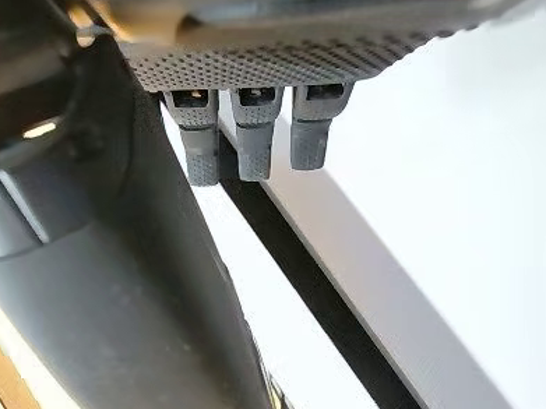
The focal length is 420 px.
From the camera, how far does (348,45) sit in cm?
8.0

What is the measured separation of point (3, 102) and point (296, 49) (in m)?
0.052

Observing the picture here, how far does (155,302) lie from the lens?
64 mm

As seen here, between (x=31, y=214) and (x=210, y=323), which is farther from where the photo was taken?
(x=210, y=323)

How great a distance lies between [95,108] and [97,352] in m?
0.038

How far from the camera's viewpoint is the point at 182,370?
0.072 m

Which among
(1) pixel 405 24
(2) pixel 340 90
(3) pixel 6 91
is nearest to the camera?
(3) pixel 6 91

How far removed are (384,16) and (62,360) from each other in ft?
0.234

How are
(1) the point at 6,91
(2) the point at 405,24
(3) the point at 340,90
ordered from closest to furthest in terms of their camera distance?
1. (1) the point at 6,91
2. (2) the point at 405,24
3. (3) the point at 340,90

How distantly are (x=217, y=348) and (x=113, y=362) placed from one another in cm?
2.0

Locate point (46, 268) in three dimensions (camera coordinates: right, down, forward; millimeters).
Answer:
(-31, 9, 54)

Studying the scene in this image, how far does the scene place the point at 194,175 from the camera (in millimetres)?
167

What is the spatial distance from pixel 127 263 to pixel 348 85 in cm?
10.6

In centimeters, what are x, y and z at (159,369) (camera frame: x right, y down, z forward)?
(-2.0, 2.9, 6.9)

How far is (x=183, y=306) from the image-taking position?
0.223ft

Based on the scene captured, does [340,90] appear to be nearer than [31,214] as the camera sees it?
No

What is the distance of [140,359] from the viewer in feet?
0.218

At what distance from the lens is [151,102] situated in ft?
0.214

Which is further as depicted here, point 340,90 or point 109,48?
point 340,90

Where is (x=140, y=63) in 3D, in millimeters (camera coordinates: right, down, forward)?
(-28, -29, 89)

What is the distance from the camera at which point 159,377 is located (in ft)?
0.230

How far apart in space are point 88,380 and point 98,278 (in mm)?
23

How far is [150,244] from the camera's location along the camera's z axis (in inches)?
2.39
